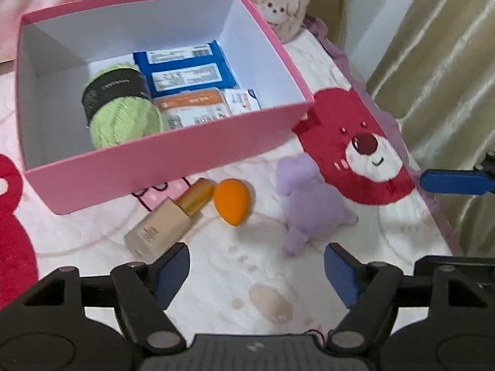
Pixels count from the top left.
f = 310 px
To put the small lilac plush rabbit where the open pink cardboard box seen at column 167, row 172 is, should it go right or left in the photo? Left
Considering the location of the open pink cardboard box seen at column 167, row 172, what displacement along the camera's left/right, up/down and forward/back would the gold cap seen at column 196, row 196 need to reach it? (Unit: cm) 2.8 centimeters left, 2.5 centimeters up, 1.6 centimeters back
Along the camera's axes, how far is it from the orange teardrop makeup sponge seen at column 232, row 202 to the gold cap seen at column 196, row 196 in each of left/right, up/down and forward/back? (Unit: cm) 3.9 centimeters left, 0.6 centimeters up, 0.1 centimeters forward
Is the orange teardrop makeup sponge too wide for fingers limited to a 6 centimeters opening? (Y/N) N
